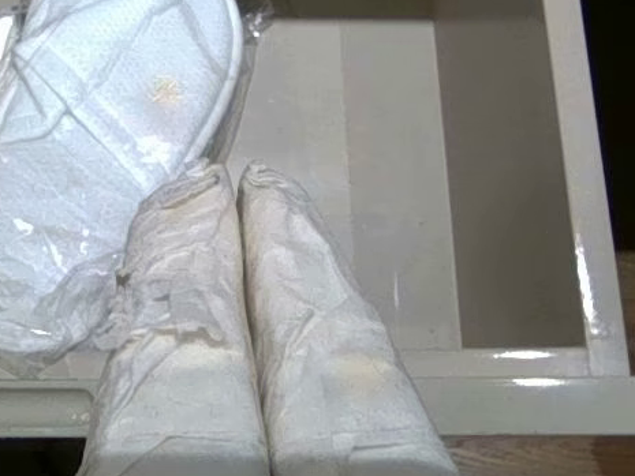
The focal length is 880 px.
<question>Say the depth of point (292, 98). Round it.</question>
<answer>I'd say 21 inches.</answer>
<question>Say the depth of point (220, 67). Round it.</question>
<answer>I'd say 19 inches.</answer>
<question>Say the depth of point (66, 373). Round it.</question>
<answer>I'd say 13 inches.</answer>
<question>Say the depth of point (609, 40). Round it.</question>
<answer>I'd say 40 inches.</answer>
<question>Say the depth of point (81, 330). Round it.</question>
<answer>I'd say 15 inches.</answer>
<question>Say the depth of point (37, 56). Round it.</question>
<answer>I'd say 17 inches.</answer>
